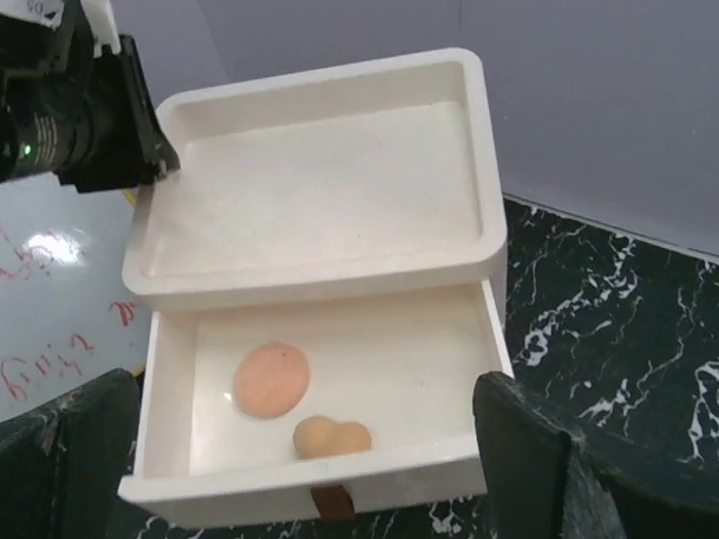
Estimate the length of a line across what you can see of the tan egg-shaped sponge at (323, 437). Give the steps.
Physical size ≈ 5.4 cm
Opposite edges: (293, 437), (371, 437)
Size in pixels = 371 - 293 = 78 px
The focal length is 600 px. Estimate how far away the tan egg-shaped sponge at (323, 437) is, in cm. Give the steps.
Depth = focal length * physical size / size in pixels = 600 * 5.4 / 78 = 41.5 cm
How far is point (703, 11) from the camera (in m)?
0.48
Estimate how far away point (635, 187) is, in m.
0.65
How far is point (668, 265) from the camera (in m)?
0.64
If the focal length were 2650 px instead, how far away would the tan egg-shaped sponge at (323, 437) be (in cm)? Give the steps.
Depth = focal length * physical size / size in pixels = 2650 * 5.4 / 78 = 183.5 cm
